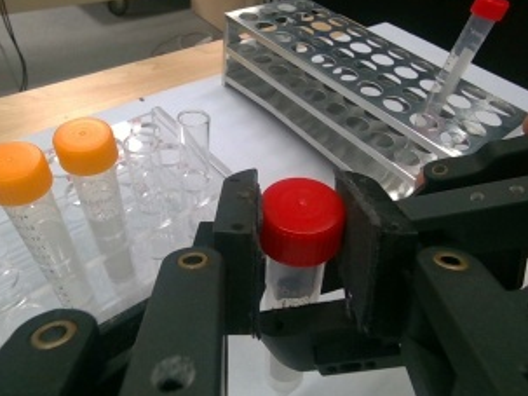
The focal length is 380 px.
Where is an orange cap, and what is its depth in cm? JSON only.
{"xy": [13, 168], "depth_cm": 11.9}
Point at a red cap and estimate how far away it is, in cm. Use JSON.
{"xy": [302, 204], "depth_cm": 10.2}
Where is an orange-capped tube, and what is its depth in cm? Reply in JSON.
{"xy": [84, 142], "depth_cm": 13.2}
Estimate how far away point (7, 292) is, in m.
0.15
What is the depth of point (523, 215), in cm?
10.9
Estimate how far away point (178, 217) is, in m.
0.18
